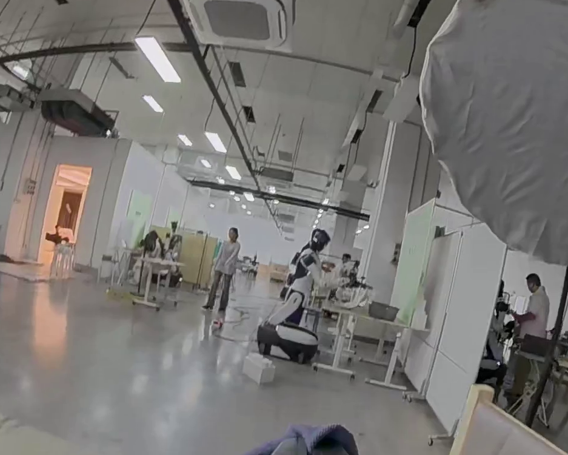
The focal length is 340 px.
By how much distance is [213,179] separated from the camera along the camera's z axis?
25.277ft

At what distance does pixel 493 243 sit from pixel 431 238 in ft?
3.945

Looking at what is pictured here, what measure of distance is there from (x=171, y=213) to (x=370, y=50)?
5066 millimetres

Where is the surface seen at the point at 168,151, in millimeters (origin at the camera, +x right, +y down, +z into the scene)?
(-2679, -1833, 7725)

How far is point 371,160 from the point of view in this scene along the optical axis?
691.1 centimetres

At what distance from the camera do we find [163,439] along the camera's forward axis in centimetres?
156.8

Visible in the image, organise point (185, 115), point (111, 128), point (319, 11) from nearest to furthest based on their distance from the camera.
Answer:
1. point (319, 11)
2. point (111, 128)
3. point (185, 115)

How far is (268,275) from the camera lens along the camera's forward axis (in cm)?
673.1

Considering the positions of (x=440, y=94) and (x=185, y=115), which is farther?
(x=185, y=115)

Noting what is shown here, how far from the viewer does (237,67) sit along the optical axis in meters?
6.700

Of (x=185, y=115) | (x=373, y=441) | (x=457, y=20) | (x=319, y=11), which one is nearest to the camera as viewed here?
(x=457, y=20)

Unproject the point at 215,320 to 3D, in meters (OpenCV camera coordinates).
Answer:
(-1.021, 1.326, 4.856)

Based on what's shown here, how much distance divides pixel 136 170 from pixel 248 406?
6049 mm

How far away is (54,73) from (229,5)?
5419 millimetres

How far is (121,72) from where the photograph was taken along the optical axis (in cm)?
656.0

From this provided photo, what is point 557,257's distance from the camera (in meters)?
0.751

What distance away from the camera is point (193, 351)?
130.14 inches

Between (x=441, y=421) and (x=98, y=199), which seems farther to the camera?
(x=98, y=199)

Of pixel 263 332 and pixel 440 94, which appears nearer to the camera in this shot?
pixel 440 94

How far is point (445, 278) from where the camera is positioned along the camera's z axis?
319.1 centimetres

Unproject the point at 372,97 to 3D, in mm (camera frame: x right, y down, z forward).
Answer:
(1580, -2475, 6070)

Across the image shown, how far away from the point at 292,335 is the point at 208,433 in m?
1.977

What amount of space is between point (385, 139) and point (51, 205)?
23.518 feet
